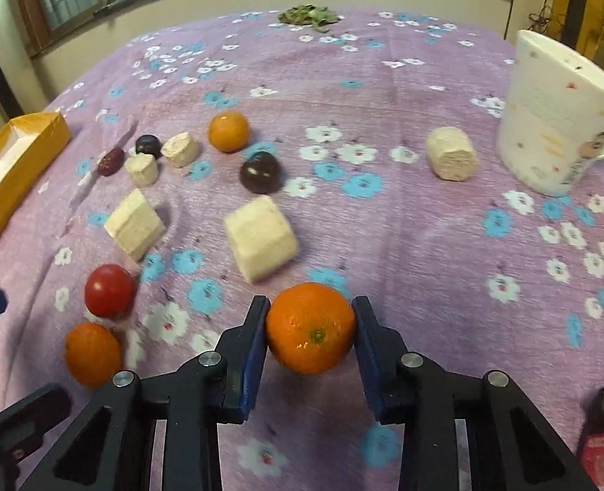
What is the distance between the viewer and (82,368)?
0.10 metres

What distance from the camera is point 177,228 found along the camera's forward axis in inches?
6.77

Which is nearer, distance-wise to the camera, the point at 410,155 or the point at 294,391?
the point at 294,391

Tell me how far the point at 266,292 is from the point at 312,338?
55 mm

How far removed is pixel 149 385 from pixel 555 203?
0.856 feet

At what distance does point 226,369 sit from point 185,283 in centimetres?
8.7

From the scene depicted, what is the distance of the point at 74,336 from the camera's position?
10.9cm

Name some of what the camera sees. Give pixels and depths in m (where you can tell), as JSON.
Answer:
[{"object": "orange", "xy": [310, 328], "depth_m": 0.098}, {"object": "white mug", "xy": [557, 115]}]

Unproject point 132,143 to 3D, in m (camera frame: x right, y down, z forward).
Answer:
(-0.164, -0.096, 0.235)

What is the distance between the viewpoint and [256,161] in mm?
174

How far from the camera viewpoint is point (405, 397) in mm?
69

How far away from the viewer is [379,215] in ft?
0.55

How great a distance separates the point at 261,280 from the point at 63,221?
19.1 cm

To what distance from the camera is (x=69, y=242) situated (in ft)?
0.58

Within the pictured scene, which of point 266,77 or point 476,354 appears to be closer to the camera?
point 476,354

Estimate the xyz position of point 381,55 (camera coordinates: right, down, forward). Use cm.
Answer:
(9.9, -23.6, 30.0)

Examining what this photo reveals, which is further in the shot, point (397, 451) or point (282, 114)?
point (282, 114)

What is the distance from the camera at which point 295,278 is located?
150 mm
